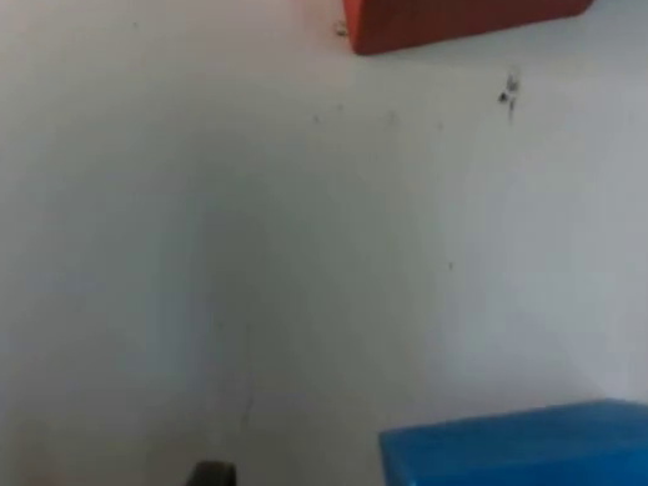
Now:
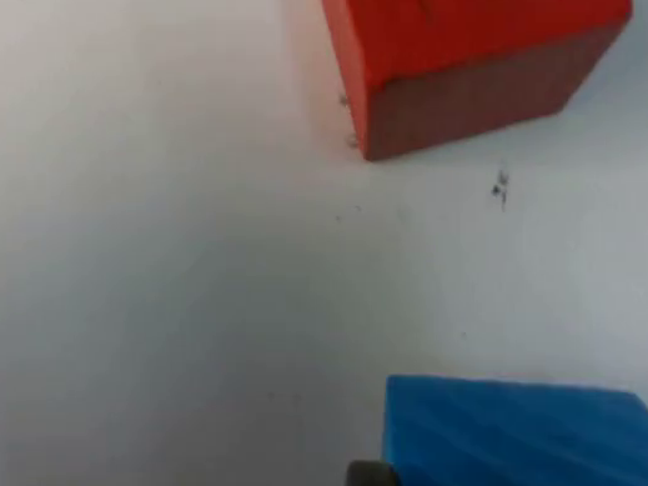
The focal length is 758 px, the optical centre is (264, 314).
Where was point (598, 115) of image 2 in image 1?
[625, 19]
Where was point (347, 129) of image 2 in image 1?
[336, 15]
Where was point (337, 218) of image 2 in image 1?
[318, 119]
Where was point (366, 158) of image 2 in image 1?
[355, 50]
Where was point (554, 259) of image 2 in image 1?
[563, 183]
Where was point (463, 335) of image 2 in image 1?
[453, 265]
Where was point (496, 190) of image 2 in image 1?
[503, 98]
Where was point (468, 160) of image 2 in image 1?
[474, 61]
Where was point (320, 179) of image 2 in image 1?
[301, 72]
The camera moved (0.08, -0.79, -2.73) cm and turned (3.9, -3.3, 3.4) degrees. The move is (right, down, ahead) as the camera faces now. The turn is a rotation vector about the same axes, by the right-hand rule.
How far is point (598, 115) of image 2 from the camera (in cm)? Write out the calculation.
In image 1: (625, 19)
Lens distortion: small
With the camera's turn undone = (625, 19) rotated by (-3.9, 3.3, -3.4) degrees = (653, 47)
Shift in y = 47 − 115 = -68 px
Pixels from centre = 47 − 314 = -267 px
Depth = (focal length × move down − pixels from centre × move ahead) ÷ shift = (758 × (-0.79) − (-267) × (-2.73)) ÷ (-68) = (-598.82 − 728.91) ÷ (-68) = -1327.73 ÷ (-68) = 19.5 cm
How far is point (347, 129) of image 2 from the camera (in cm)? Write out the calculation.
In image 1: (336, 15)
Lens distortion: small
With the camera's turn undone = (336, 15) rotated by (-3.9, 3.3, -3.4) degrees = (362, 67)
Shift in y = 67 − 129 = -62 px
Pixels from centre = 67 − 314 = -247 px
Depth = (focal length × move down − pixels from centre × move ahead) ÷ shift = (758 × (-0.79) − (-247) × (-2.73)) ÷ (-62) = (-598.82 − 674.31) ÷ (-62) = -1273.13 ÷ (-62) = 20.5 cm
